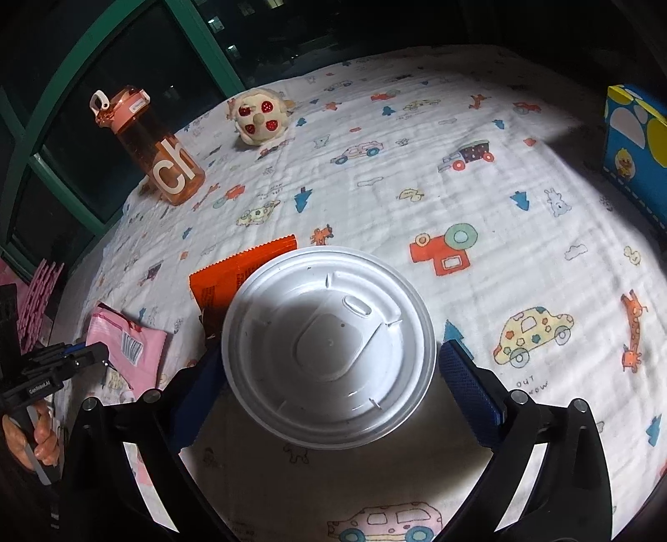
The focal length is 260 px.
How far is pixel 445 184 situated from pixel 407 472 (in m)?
0.184

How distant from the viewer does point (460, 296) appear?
12.5 centimetres

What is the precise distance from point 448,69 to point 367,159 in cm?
31.2

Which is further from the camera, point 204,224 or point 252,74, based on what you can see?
point 252,74

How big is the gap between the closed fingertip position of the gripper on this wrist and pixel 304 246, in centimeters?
8.2

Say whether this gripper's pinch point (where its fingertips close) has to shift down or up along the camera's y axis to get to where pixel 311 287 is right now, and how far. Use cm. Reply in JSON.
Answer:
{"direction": "up", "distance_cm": 2.7}

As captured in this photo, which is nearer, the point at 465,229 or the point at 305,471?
the point at 305,471

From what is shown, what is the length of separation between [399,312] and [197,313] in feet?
0.539

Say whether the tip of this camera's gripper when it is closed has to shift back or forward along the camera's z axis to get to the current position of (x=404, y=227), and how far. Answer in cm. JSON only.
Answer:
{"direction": "forward", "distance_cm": 3.4}

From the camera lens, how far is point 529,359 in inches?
3.62

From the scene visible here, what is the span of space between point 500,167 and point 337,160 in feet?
0.498

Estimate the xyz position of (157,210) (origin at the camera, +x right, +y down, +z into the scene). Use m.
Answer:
(-0.330, -0.109, 0.383)

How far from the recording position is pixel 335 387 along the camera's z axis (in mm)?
105

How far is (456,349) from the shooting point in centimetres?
9.8

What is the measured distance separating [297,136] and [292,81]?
0.241 meters

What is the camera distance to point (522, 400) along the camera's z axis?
2.44 inches

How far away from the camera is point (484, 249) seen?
133mm

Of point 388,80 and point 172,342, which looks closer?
point 172,342

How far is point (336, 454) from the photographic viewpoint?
0.102 meters

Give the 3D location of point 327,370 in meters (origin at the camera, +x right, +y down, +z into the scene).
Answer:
(-0.004, 0.045, 0.109)

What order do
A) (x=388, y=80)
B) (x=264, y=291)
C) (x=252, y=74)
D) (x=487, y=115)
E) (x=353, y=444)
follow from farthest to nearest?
(x=252, y=74) > (x=388, y=80) > (x=487, y=115) > (x=264, y=291) > (x=353, y=444)

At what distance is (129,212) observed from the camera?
1.594 ft

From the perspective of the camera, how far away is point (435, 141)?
0.670ft

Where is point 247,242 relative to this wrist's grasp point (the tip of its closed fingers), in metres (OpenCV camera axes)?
(-0.078, -0.060, 0.086)

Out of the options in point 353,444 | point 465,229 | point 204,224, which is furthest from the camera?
point 204,224

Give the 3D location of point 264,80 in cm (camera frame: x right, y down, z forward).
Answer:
(-15.4, -40.7, 42.9)

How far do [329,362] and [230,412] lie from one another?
0.081 m
